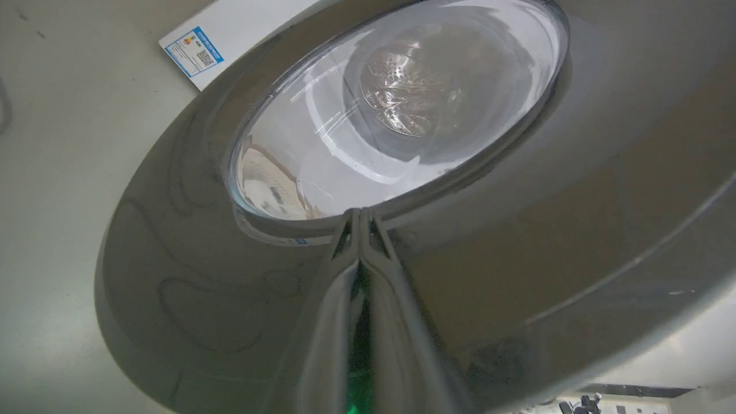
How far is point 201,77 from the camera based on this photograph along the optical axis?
58.8cm

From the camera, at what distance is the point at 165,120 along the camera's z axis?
533 millimetres

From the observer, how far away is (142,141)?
49.5 cm
